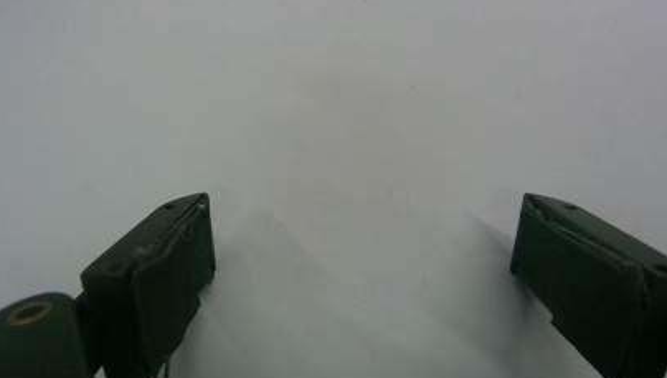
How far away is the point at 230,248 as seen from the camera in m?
0.109

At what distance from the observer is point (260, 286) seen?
10.4cm

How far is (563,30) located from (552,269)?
0.123 metres

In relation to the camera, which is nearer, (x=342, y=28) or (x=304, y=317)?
(x=304, y=317)

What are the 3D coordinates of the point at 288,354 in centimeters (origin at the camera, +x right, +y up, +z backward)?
(-1.2, -4.4, -9.6)

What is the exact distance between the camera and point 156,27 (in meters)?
0.155

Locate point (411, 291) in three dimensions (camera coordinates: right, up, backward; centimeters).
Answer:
(2.3, -3.0, -10.3)

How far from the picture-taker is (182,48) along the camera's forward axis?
0.149 meters

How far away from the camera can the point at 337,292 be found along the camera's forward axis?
0.103 meters

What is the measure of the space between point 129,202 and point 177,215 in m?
0.052

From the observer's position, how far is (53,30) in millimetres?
154

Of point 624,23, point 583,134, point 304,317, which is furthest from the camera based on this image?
point 624,23

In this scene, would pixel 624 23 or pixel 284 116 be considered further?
pixel 624 23

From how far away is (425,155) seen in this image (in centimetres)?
12.3

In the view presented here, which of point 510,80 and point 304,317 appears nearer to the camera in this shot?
point 304,317

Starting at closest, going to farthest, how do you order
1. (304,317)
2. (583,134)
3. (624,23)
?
(304,317), (583,134), (624,23)

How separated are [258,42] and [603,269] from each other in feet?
0.459

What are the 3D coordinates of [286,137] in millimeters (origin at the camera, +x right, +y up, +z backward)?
(-17, 18, -128)

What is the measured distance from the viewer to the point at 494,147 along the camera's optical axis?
0.409 ft

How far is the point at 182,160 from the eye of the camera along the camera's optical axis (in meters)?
0.124

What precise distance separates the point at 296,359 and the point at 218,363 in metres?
0.021

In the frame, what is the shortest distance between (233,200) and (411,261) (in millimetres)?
59

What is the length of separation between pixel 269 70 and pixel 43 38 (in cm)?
10.0
